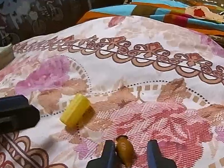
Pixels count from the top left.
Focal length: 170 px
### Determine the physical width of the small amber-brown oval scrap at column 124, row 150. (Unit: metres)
It measures about 0.013m.

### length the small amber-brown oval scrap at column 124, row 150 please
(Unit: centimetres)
Roughly 2.2cm at its longest.

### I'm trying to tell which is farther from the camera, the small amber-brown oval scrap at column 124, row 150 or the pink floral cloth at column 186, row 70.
The pink floral cloth, by depth.

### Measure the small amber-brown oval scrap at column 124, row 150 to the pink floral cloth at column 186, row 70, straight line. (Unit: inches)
Around 4.0in, point to point.

